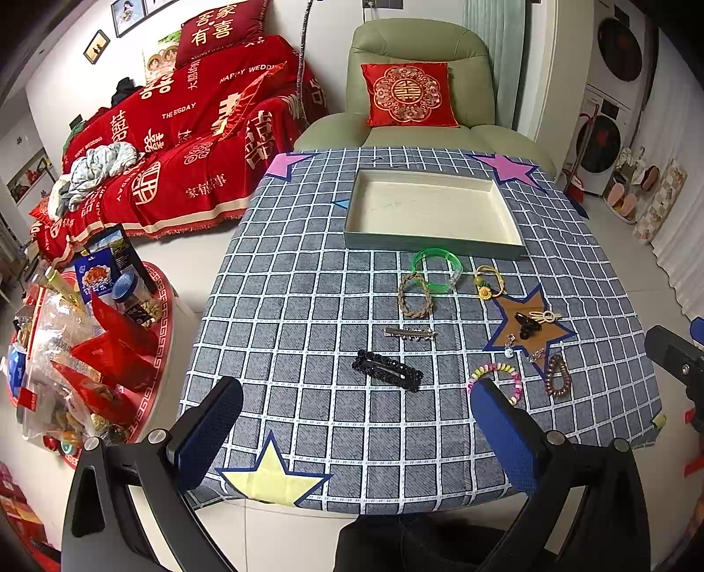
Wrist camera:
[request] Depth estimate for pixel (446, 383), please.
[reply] 11.6 in
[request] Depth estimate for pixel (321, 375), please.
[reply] 12.3 in
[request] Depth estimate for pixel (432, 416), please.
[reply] 10.8 in
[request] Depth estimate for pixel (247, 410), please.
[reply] 11.3 in
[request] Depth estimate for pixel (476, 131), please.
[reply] 39.6 in
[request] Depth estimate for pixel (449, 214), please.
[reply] 18.0 in
